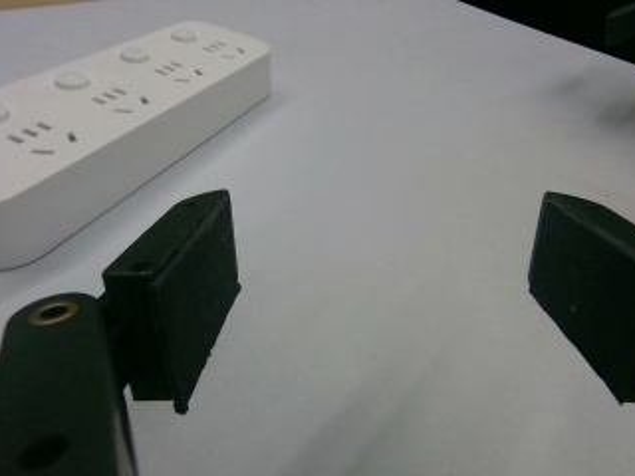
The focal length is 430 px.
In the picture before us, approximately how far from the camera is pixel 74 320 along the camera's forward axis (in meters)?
0.072

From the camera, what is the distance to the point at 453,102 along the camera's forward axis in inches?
13.18

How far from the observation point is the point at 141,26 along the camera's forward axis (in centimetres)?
36.4

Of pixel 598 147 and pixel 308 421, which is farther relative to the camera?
pixel 598 147

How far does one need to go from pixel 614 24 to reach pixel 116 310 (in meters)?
0.406

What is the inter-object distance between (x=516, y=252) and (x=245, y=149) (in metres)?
0.160

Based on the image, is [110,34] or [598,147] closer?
[598,147]

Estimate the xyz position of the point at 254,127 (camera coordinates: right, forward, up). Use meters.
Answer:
(-0.038, 0.272, 0.068)

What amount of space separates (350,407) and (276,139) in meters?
0.171

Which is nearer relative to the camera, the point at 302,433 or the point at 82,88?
the point at 302,433

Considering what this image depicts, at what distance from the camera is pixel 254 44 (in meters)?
0.279

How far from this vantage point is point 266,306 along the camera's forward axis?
0.173 meters

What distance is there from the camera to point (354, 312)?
6.91 inches

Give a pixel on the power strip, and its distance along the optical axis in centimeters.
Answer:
(90, 119), 19.8 centimeters

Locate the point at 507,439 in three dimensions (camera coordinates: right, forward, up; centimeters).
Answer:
(6.5, 14.2, -6.9)

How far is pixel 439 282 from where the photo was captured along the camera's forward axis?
19.1 centimetres

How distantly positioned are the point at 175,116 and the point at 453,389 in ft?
0.584

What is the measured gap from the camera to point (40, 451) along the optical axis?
2.04 inches
